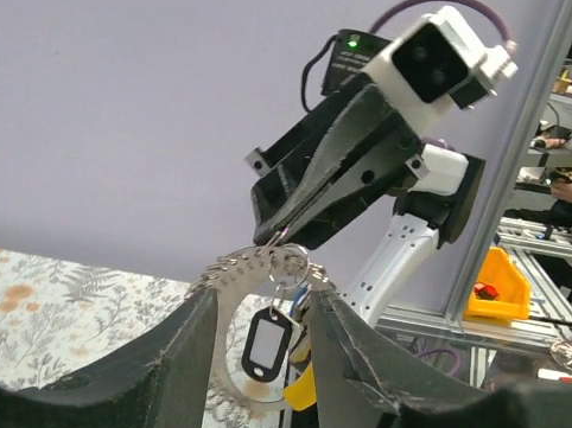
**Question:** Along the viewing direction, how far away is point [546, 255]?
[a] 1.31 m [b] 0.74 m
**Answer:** a

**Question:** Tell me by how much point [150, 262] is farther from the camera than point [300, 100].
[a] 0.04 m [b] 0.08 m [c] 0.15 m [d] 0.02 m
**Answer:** c

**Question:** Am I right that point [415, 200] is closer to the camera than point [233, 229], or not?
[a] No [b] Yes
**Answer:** b

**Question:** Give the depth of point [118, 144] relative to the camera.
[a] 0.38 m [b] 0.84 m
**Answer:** b

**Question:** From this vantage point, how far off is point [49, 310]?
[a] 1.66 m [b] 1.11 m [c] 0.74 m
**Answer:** c

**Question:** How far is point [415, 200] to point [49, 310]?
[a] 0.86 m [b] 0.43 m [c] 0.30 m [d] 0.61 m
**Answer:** d

